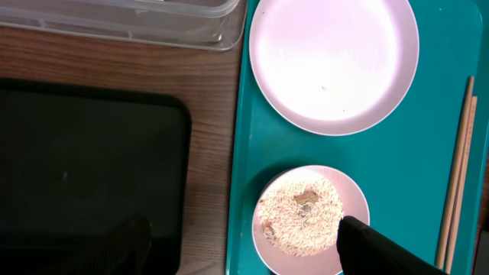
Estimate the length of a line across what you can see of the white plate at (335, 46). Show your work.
Real span ≈ 18.0 cm
Opposite edges: (252, 67), (416, 67)
Apparent span = 416 - 252 = 164 px
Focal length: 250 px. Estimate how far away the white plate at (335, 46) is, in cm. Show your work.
Depth = focal length · real span / apparent span = 250 · 18.0 / 164 = 27.4 cm
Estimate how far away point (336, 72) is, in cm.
27.9
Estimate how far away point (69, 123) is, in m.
0.257
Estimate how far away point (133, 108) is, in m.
0.262
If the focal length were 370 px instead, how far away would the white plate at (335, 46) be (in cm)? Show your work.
Depth = focal length · real span / apparent span = 370 · 18.0 / 164 = 40.6 cm
